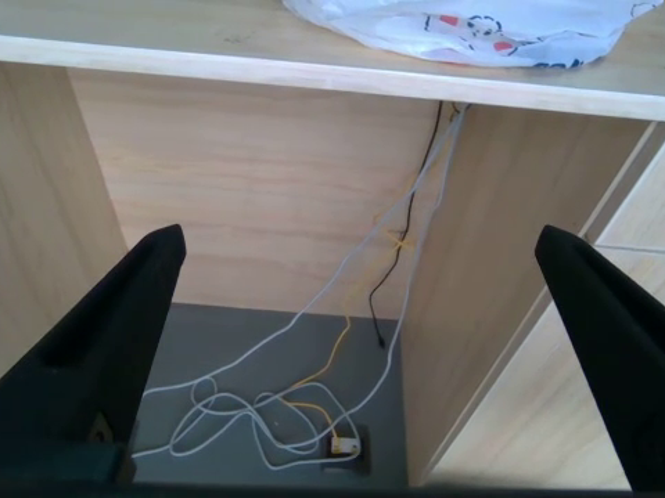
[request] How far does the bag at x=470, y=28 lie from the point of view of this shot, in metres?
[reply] Approximately 0.305 meters
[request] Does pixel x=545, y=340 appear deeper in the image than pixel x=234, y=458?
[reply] No
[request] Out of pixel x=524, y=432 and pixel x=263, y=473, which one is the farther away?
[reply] Pixel x=263, y=473
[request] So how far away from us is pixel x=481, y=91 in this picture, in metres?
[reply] Approximately 0.304 meters
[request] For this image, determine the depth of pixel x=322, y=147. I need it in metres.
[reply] Approximately 0.937 meters
